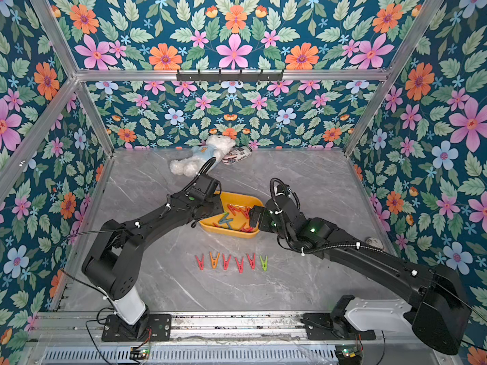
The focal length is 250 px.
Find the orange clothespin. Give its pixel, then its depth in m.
(214, 261), 0.872 m
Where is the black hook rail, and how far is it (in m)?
(199, 77), 0.950 m
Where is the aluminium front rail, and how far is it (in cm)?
(60, 328), 76.5 cm
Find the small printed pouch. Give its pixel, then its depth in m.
(238, 153), 1.164 m
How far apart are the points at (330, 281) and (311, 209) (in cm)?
28.1
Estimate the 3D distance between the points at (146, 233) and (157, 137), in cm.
77.9
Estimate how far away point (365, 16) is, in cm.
81.0
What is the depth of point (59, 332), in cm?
74.8
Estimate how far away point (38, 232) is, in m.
0.802
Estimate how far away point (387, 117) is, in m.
0.997
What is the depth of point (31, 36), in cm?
75.5
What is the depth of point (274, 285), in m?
0.835
